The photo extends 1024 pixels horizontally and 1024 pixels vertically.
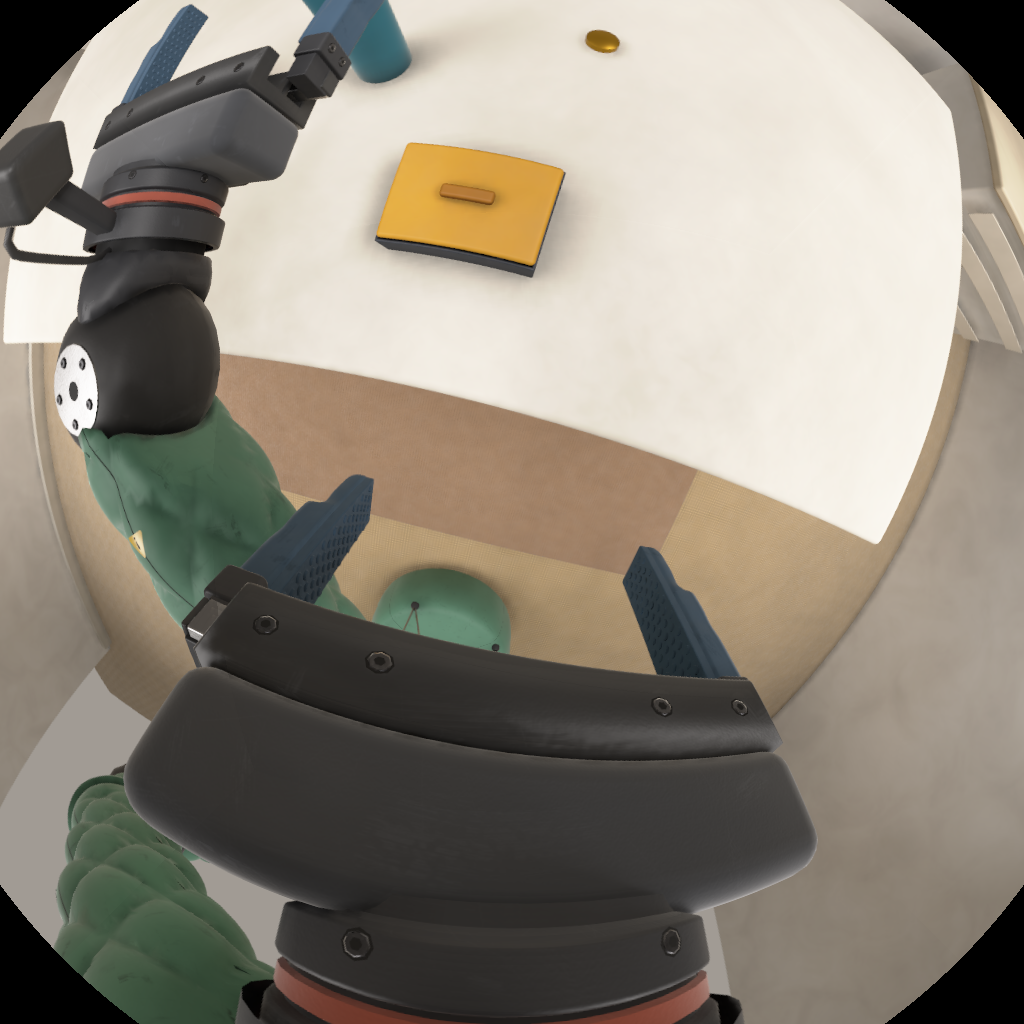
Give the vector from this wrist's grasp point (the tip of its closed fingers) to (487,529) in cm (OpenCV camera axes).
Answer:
(-8.0, 5.0, 113.5)

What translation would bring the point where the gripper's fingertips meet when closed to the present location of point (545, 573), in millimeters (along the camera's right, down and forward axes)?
(124, 215, 1223)

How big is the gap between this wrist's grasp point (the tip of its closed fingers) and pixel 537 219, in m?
0.25

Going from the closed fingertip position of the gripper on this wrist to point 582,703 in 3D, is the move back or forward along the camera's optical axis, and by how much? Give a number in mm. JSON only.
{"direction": "back", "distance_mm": 94}

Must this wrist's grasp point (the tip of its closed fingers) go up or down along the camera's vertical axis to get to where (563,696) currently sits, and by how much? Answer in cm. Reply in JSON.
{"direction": "down", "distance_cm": 2.2}

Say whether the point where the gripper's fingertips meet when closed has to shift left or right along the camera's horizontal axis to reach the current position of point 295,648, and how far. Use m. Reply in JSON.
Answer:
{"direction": "left", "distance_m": 0.032}

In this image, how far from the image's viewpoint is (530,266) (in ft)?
0.96

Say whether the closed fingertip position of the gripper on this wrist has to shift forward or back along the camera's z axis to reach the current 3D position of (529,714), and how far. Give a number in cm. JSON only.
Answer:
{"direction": "back", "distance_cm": 9.9}

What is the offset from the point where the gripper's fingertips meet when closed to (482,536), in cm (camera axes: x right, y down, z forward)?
(-9.8, 7.5, 114.7)

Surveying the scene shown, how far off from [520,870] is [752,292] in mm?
450

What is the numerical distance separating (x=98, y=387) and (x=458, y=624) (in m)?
1.21

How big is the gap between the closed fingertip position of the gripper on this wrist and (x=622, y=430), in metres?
0.26

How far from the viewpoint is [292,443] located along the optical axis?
1148 millimetres

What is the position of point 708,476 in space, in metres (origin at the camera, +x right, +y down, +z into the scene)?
(0.685, -0.124, 1.207)

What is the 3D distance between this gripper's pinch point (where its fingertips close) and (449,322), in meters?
0.25

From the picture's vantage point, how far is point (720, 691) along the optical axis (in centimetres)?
6.7

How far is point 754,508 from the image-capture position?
4.133ft

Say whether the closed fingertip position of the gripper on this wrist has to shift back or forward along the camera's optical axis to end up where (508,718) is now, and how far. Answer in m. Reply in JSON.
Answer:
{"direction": "back", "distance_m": 0.100}

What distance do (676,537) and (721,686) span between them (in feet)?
4.48

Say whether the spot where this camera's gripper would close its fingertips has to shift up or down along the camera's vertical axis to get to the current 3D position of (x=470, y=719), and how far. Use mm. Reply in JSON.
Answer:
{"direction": "down", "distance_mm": 22}
